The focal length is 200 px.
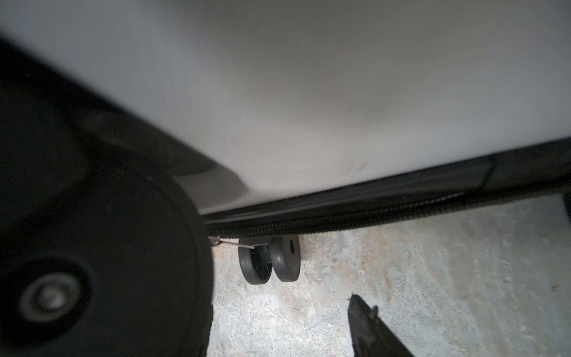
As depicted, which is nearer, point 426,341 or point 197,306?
point 197,306

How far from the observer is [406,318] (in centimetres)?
17.7

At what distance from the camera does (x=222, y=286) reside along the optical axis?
24.0cm

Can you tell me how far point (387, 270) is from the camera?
0.609ft

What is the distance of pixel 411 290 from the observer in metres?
0.178

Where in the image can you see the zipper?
(339, 220)

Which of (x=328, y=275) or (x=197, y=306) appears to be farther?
(x=328, y=275)

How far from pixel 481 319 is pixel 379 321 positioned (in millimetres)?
164

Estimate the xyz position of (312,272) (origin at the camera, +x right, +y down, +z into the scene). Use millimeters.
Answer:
(39, 78, 207)

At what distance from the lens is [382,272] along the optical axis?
0.187 m

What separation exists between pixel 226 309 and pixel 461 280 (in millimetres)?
231

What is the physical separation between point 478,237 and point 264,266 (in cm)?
18.6

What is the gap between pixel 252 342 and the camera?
0.220 m

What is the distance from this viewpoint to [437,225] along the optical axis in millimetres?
177

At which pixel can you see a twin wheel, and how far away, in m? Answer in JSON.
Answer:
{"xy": [271, 262], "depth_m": 0.194}

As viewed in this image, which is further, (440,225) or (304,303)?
(304,303)

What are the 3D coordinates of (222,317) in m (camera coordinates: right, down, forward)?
(-0.062, 0.138, 0.235)

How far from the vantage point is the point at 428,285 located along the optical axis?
174 mm

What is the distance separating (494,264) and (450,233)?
0.114 ft
